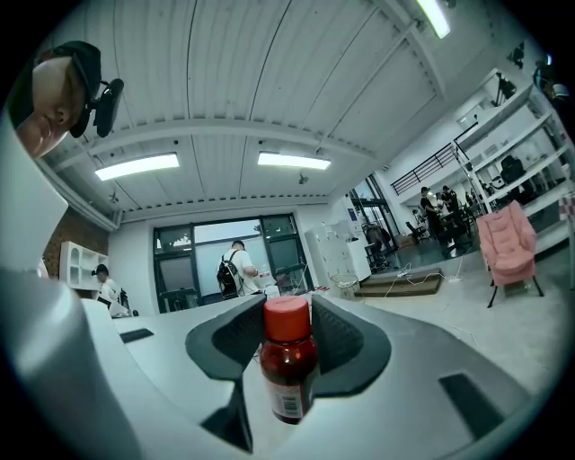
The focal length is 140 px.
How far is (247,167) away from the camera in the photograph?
2.303 meters

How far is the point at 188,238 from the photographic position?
2796mm

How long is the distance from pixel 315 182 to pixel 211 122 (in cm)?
273.3

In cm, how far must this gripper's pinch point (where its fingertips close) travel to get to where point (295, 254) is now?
367.3

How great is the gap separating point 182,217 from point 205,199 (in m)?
0.676

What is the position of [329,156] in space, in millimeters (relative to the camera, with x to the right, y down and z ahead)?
(818, -1494, 2562)

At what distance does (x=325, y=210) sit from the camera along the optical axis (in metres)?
4.278

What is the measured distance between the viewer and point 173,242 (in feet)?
8.628

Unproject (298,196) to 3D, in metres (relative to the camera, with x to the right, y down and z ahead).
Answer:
(0.263, -0.955, 3.912)

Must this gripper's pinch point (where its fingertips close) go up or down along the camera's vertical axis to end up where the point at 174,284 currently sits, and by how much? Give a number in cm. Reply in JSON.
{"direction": "down", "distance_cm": 116.5}

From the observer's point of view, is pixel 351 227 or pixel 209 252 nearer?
pixel 209 252

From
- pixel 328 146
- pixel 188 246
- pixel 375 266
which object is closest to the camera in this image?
pixel 328 146

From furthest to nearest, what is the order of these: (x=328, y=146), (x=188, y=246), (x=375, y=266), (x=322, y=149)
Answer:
(x=375, y=266) → (x=188, y=246) → (x=322, y=149) → (x=328, y=146)

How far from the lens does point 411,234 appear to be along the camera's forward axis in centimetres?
522.7

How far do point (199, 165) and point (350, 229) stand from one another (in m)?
4.501

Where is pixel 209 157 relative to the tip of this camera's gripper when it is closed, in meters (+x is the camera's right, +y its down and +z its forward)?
(-1.254, -1.176, 1.710)

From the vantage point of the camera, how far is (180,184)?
2092mm

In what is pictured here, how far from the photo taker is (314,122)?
1731 mm

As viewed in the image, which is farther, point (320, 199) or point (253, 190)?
point (320, 199)

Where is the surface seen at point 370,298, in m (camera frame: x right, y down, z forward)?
(1.748, 1.515, 2.493)

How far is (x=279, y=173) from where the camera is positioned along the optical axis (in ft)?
8.978

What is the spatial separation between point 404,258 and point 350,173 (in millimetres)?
3167

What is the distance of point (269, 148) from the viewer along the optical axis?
2.031 metres

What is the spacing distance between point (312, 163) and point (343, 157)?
1.108 m

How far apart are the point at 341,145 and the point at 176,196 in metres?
3.407

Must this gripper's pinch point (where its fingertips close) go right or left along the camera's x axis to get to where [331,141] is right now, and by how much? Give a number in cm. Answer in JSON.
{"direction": "right", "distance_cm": 73.1}

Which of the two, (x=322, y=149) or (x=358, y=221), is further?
(x=358, y=221)
